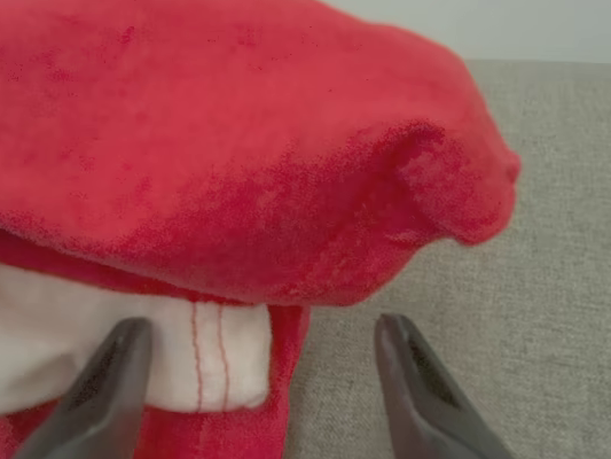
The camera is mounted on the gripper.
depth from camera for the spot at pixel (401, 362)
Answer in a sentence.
The camera is separated from the spot at pixel (401, 362) by 9.4 centimeters.
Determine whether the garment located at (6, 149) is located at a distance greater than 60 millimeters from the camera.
Yes.
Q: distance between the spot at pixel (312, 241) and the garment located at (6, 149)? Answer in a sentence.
The garment located at (6, 149) lies at a distance from the spot at pixel (312, 241) of about 4.7 centimeters.
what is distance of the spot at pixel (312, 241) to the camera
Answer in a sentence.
Measured from the camera, the spot at pixel (312, 241) is 9.3 centimeters away.
